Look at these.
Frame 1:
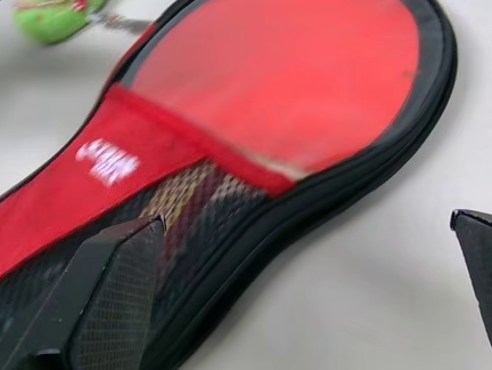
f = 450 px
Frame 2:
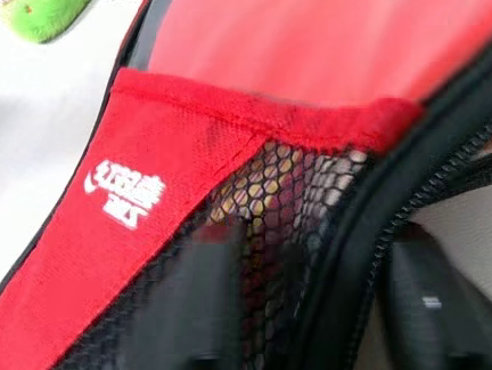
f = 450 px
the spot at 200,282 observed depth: 7.1 cm
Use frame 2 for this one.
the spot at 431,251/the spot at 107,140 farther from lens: the spot at 107,140
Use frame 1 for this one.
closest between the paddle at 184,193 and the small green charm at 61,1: the paddle
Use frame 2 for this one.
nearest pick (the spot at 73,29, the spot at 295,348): the spot at 295,348
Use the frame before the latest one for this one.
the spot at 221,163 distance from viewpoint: 19.6 cm
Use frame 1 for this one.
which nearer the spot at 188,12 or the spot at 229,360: the spot at 229,360
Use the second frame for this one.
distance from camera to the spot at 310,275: 7.8 cm
